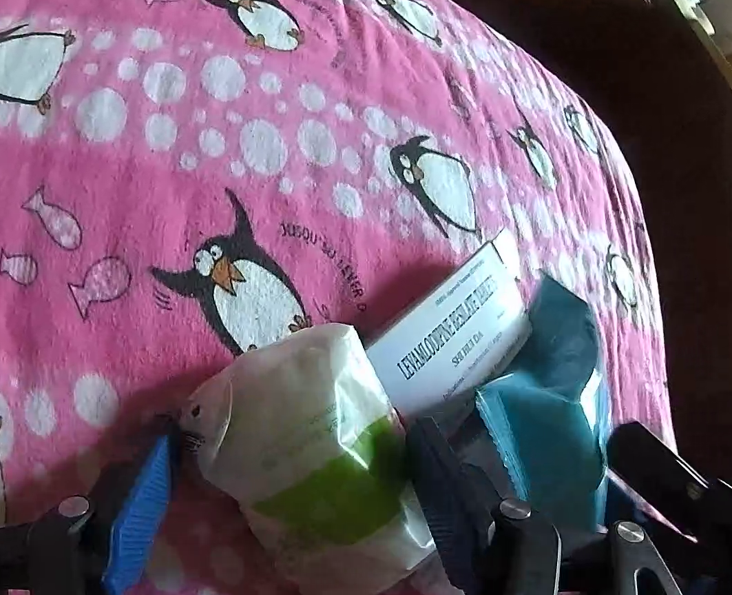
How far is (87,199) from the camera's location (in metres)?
0.110

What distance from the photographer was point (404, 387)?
0.447 feet

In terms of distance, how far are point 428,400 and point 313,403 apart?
0.175 feet

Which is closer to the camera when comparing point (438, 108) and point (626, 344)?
point (438, 108)

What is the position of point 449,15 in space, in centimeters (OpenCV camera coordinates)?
(7.0, -20.6, 26.0)

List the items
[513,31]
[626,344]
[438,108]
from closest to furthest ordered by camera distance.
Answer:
[438,108] < [626,344] < [513,31]

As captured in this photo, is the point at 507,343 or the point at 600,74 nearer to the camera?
the point at 507,343

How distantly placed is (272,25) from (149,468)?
19.0 cm

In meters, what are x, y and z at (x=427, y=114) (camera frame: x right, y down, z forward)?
(0.035, -0.094, 0.206)

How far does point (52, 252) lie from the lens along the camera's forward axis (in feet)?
0.330

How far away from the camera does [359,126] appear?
7.00 inches

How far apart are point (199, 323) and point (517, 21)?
4.991 ft

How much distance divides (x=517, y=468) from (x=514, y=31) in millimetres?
1535

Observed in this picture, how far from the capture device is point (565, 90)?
0.338 metres

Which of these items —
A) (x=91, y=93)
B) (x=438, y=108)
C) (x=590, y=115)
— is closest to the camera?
(x=91, y=93)

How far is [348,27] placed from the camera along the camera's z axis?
0.195 metres

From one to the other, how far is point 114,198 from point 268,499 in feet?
0.334

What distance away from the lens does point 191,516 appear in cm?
10.3

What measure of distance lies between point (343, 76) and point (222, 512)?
186 mm

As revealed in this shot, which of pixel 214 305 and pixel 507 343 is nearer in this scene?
pixel 214 305

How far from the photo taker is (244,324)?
0.130m

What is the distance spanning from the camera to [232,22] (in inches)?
6.17

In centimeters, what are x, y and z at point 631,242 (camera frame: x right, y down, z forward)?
(24.3, -5.2, 32.8)
